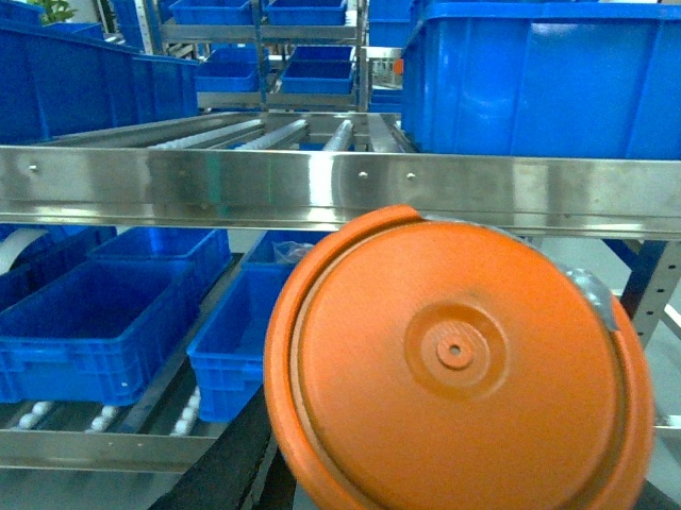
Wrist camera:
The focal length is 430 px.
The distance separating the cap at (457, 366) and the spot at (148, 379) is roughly 99.5 cm.
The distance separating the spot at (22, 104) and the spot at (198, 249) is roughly 68.5 cm.
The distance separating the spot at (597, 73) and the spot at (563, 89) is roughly 3.6 cm.
